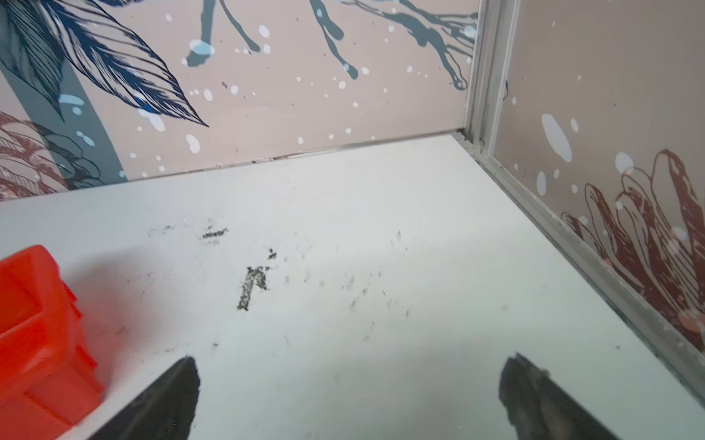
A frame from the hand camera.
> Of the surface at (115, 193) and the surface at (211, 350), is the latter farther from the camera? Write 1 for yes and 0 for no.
0
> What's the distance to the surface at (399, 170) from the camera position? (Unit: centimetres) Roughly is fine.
I'd say 41cm.
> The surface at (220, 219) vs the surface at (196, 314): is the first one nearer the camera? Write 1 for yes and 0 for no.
0
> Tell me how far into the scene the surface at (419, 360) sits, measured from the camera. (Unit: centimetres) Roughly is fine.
23cm from the camera.
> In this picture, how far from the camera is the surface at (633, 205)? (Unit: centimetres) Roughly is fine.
29cm from the camera.
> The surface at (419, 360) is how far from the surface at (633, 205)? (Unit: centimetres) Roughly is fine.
Best guess: 25cm.
